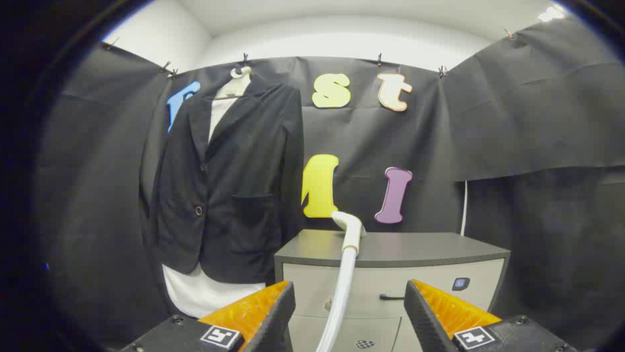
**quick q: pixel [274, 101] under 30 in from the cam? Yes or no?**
yes

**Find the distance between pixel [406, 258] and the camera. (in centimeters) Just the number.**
35.1

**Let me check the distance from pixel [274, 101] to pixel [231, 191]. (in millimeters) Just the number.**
298

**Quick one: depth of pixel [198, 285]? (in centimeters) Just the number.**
43.9

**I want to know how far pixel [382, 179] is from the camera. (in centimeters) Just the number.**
94.5

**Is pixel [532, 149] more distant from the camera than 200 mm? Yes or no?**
yes

